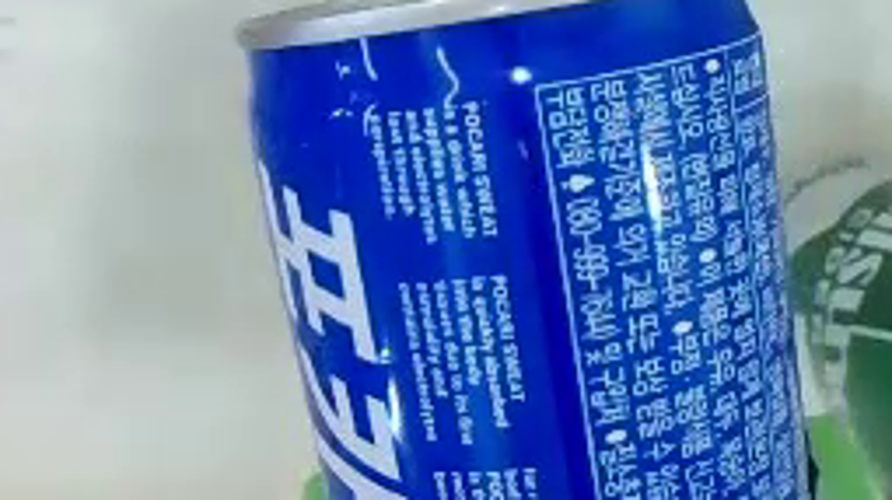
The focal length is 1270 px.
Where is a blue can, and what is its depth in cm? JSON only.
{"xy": [515, 162], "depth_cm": 10.0}
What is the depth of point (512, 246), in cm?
10.1
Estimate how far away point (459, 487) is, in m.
0.11
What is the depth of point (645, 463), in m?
0.10
